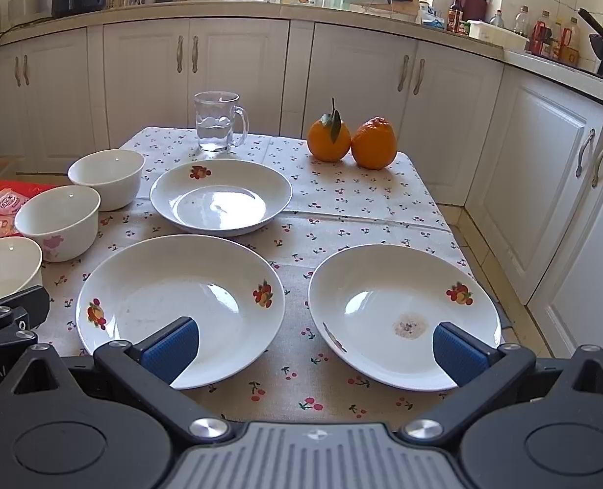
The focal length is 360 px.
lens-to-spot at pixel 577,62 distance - 119.1 centimeters
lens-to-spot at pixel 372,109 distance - 131.0 centimeters
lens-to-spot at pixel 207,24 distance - 112.3 centimeters
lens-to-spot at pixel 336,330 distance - 31.6 centimeters
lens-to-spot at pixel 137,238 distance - 40.6 centimeters
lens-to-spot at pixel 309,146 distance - 63.8 centimeters
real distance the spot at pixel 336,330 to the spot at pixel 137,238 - 25.7 centimeters
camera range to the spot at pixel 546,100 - 91.0 centimeters
